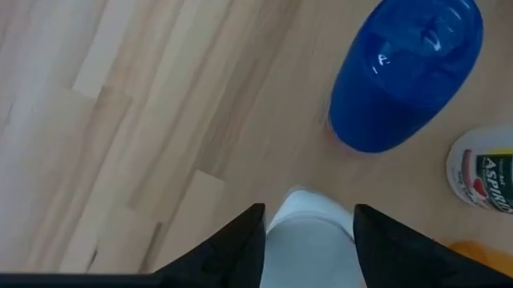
left/right distance from the fingertips to the white-capped bottle at (308, 269) -> 0.2 cm to the left
How far is the white-capped bottle at (308, 269) from where the picture was taken? -> 10.8 cm
How far is the white-capped bottle at (308, 269) displaced vertically from the end effector's aim, in the end effector frame? -> 1.6 cm down
